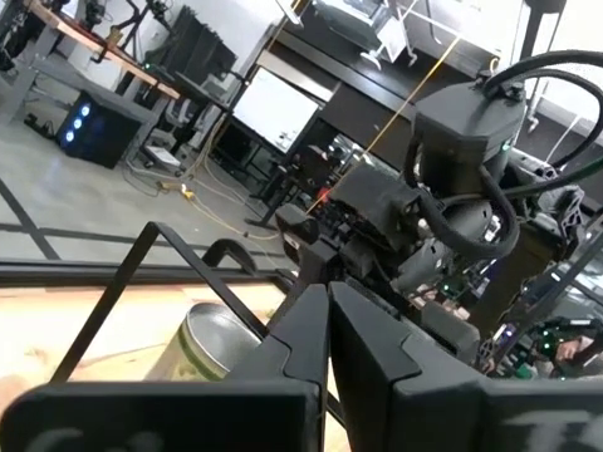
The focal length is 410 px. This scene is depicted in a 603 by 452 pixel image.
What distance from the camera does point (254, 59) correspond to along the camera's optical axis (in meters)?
4.99

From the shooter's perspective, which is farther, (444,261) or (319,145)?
(319,145)

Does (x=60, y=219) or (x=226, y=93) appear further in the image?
(x=226, y=93)

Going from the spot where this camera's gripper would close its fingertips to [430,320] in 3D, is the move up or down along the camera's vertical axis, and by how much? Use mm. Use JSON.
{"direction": "down", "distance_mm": 36}

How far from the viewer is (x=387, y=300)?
0.27 metres

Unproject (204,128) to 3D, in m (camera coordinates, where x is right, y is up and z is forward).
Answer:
(-1.100, 1.098, 4.564)

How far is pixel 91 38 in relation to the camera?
2669mm

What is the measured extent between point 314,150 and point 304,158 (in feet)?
0.51

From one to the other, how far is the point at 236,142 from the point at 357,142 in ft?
4.59

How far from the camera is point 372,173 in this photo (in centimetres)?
26.7

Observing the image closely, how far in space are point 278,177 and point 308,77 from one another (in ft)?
4.27

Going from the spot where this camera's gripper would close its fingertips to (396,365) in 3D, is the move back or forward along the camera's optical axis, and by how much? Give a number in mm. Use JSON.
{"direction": "back", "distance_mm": 47}

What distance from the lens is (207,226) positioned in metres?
3.82

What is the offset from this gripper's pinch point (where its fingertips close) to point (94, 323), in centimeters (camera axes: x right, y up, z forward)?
(-11.9, -3.2, 10.5)

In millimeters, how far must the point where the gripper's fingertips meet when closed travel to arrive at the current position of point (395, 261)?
177

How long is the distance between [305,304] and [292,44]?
5341mm

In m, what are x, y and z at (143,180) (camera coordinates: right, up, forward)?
(-1.512, 0.440, 3.852)

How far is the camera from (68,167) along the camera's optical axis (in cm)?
298.4

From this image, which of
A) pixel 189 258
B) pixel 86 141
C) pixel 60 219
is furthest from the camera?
pixel 86 141

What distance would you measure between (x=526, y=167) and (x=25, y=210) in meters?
2.48

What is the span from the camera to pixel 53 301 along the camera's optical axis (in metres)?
0.38

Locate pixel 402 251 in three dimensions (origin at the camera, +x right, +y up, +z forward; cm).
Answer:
(6.7, -1.7, 27.4)

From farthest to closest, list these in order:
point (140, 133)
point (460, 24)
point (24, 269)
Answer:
1. point (460, 24)
2. point (140, 133)
3. point (24, 269)

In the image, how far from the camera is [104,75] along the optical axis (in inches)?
138.14

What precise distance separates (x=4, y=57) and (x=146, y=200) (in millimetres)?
1593

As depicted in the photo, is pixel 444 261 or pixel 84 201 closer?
pixel 444 261

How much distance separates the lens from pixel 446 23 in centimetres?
430.3
